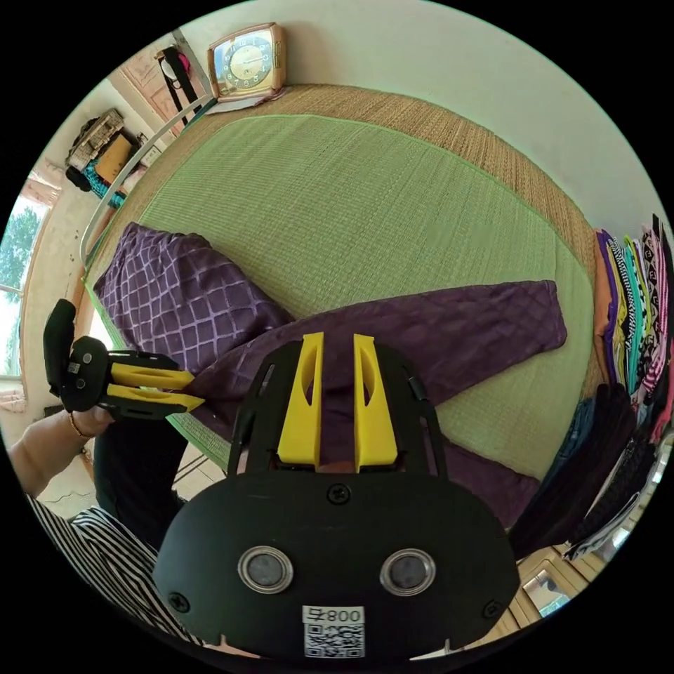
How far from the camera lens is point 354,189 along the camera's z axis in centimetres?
22.4

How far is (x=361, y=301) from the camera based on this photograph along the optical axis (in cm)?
21.6

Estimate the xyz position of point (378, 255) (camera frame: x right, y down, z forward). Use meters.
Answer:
(0.047, -0.104, 0.218)

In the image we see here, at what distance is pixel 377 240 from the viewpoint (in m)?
0.22

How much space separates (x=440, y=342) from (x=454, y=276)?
9.1cm

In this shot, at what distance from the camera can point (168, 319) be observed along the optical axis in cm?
21.7

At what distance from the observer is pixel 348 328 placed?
0.20 meters

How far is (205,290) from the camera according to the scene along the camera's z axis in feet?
0.67

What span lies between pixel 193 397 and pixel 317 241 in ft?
0.78

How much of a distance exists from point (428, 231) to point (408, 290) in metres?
0.09

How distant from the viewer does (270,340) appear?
188 millimetres

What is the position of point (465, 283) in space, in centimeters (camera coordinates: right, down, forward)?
(15.8, -7.5, 21.0)

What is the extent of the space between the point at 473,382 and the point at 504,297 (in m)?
0.12

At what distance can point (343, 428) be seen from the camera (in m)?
0.19

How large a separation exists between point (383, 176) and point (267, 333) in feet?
0.89

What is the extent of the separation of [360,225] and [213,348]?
0.762ft

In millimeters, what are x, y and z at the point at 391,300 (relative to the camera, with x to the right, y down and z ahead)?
(56, -46, 203)

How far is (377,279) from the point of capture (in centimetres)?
21.6
